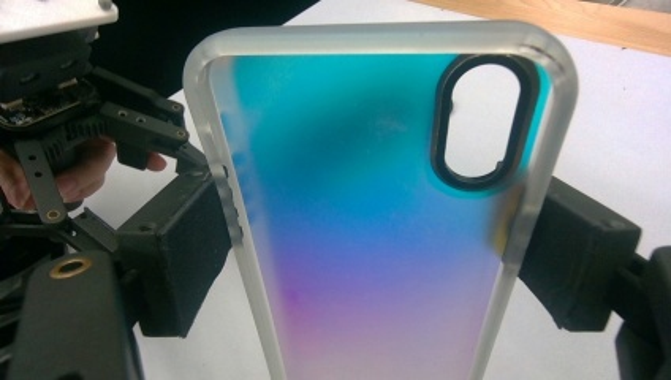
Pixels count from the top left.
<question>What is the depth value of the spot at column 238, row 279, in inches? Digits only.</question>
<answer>10.5</answer>
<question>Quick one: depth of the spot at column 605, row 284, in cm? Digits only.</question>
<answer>7.2</answer>
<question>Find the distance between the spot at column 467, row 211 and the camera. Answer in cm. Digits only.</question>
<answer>8.1</answer>
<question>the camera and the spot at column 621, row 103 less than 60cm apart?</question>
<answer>yes</answer>
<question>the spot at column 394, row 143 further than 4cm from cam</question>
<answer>yes</answer>
